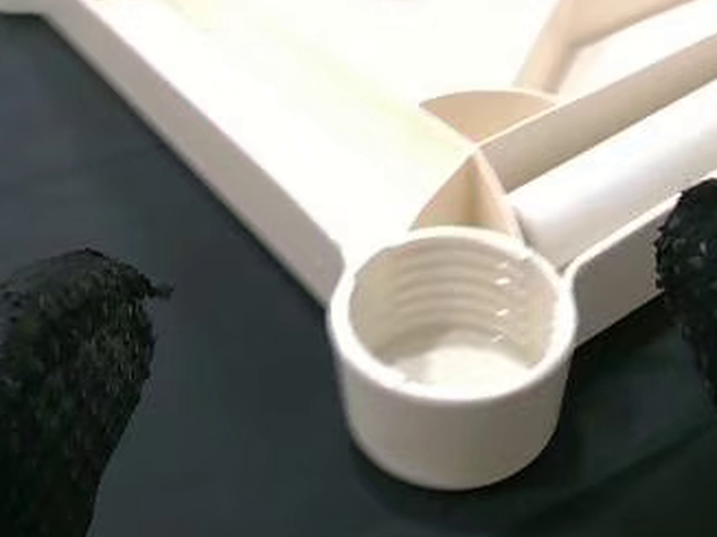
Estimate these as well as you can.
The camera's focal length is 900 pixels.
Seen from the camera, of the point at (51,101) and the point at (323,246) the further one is the point at (51,101).
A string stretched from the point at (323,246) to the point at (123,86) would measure 15.9 cm.
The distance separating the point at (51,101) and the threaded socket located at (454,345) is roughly 22.3 cm.
